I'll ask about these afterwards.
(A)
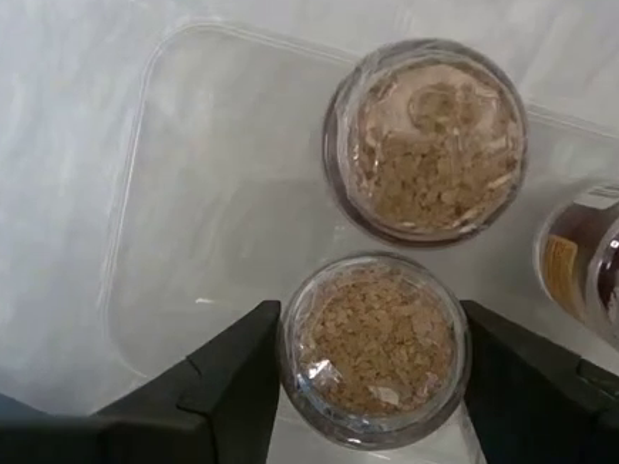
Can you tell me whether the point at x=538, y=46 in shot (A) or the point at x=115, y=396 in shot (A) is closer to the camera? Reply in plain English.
The point at x=538, y=46 in shot (A) is nearer.
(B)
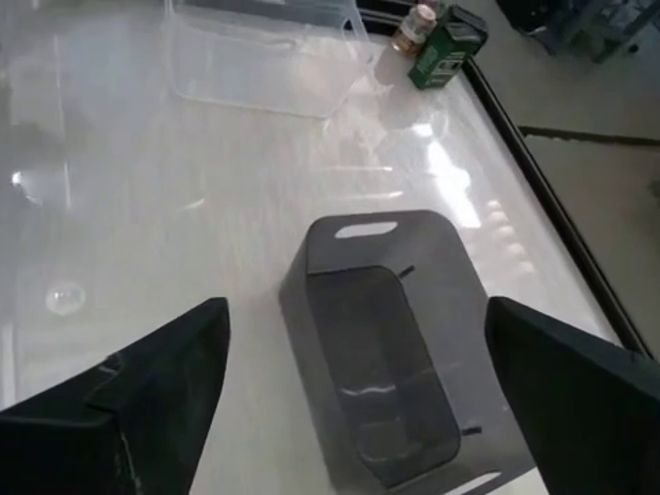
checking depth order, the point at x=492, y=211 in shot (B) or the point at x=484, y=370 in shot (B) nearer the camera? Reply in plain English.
It looks like the point at x=484, y=370 in shot (B) is nearer.
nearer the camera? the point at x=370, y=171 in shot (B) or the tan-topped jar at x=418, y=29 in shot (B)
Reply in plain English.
That would be the point at x=370, y=171 in shot (B).
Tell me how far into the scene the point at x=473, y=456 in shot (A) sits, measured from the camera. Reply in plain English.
Roughly 16.6 centimeters from the viewpoint.
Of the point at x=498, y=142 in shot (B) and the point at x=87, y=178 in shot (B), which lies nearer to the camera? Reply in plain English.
Closer: the point at x=87, y=178 in shot (B)
